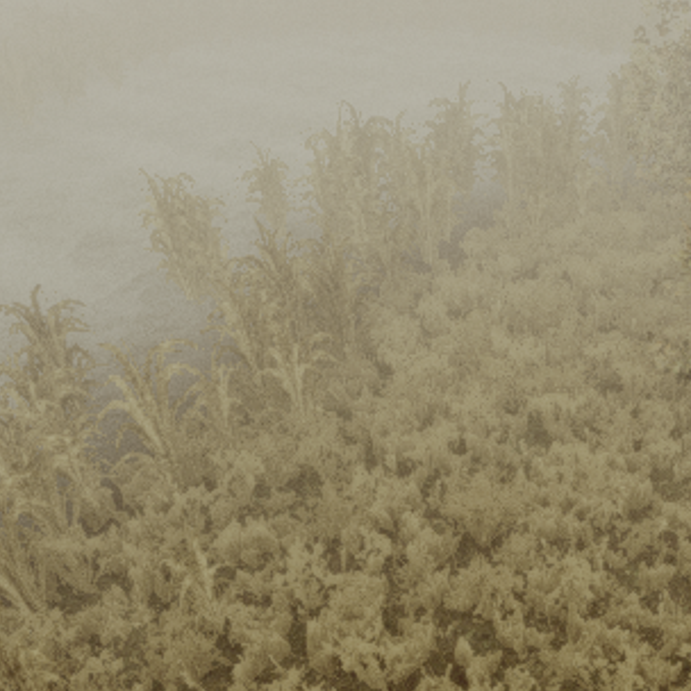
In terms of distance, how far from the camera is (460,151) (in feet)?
43.4

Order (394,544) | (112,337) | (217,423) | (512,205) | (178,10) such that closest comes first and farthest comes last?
(394,544)
(217,423)
(112,337)
(512,205)
(178,10)

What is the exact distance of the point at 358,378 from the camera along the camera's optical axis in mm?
9167

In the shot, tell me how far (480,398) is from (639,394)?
1961mm

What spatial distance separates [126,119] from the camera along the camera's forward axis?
810 inches

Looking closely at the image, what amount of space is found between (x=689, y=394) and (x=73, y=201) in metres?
12.7

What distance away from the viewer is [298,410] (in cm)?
789

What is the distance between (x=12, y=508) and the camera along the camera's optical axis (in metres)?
6.25

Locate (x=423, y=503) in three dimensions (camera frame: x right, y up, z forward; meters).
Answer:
(0.83, -1.60, 7.23)

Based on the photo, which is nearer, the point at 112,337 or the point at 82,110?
the point at 112,337

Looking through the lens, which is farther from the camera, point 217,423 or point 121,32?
point 121,32

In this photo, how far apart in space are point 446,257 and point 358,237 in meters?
1.74

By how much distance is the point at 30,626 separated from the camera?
6.59m

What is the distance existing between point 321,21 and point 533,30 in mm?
7892

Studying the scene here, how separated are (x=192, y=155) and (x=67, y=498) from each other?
11518 millimetres

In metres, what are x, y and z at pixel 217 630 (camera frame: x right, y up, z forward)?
(-1.04, -2.47, 6.49)

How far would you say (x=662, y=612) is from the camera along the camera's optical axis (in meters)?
5.58

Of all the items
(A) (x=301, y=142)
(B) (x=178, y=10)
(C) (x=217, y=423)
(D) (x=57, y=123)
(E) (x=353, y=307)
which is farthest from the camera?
(B) (x=178, y=10)

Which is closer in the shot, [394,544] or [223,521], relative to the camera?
[394,544]

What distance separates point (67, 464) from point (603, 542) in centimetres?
486

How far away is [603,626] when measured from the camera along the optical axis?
542 centimetres

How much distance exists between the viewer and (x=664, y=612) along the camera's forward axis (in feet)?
18.3

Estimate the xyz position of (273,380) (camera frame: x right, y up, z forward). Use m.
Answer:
(-0.72, -0.41, 8.35)
